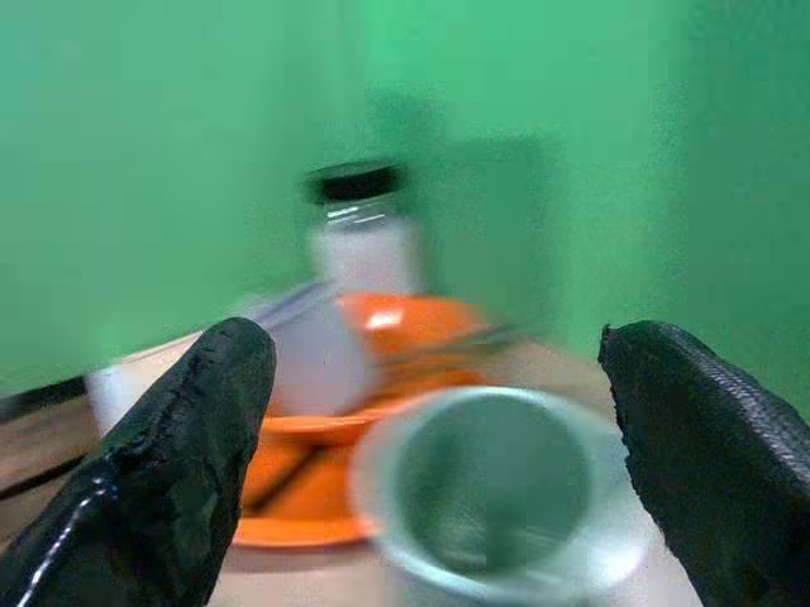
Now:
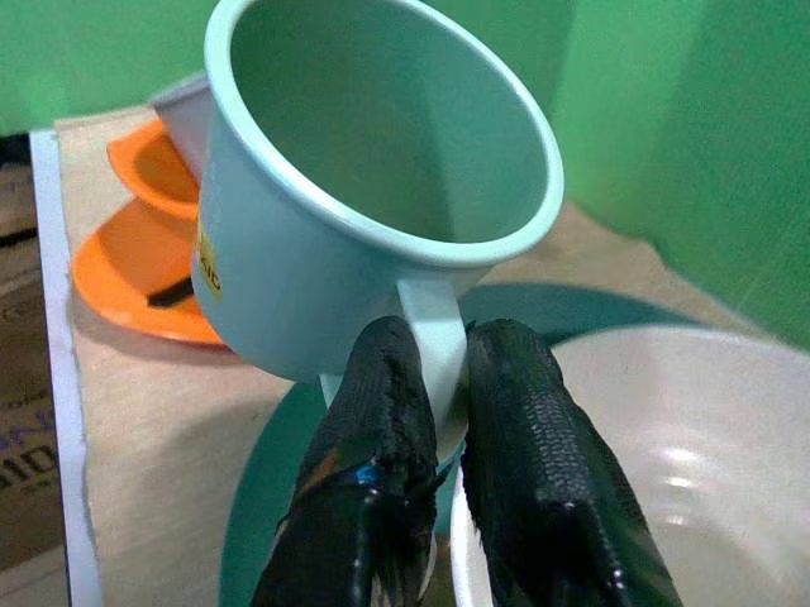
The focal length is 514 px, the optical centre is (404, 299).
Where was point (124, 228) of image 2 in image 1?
hidden
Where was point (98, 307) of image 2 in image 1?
hidden
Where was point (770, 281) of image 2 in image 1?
[802, 406]
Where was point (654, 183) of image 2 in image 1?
hidden
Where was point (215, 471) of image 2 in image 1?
out of view
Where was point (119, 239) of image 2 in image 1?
hidden
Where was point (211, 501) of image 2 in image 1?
out of view
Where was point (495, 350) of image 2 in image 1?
on the gripper
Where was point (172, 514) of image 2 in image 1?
out of view
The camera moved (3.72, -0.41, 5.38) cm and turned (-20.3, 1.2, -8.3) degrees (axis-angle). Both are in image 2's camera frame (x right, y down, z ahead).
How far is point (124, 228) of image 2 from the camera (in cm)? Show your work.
Same point in image 1: hidden, so can't triangulate
Depth ≈ 31.1 cm
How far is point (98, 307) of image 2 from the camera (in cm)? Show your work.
Same point in image 1: hidden, so can't triangulate
Depth ≈ 26.0 cm
